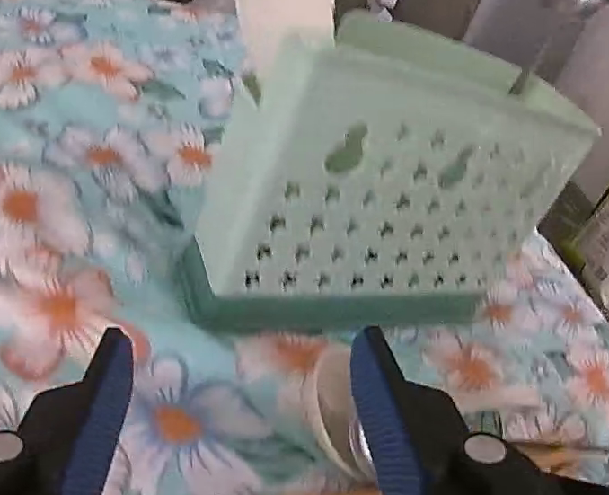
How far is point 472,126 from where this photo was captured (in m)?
0.224

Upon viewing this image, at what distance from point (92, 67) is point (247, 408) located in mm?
262

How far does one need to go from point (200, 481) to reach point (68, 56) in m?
0.297

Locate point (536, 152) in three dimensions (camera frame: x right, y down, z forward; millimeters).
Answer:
(115, -45, 252)

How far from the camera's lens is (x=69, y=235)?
23.7cm

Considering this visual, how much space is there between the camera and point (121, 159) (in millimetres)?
298

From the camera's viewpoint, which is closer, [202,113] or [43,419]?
[43,419]

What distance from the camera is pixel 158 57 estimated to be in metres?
0.397

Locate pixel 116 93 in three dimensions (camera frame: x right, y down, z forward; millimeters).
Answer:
(-125, -103, 344)

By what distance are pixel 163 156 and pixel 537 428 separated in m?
0.271

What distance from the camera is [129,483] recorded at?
17.4 cm

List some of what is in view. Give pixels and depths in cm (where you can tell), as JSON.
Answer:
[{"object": "mint-green perforated utensil basket", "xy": [377, 181], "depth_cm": 22.7}, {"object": "thin metal handle", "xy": [548, 47]}, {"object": "small white ceramic spoon", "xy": [324, 404], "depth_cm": 20.3}]

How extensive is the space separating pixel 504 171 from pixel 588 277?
1.488m

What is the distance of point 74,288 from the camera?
8.55 inches

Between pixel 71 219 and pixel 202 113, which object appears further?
pixel 202 113

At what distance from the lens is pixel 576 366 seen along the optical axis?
0.336 meters

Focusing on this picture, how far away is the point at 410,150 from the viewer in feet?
0.727
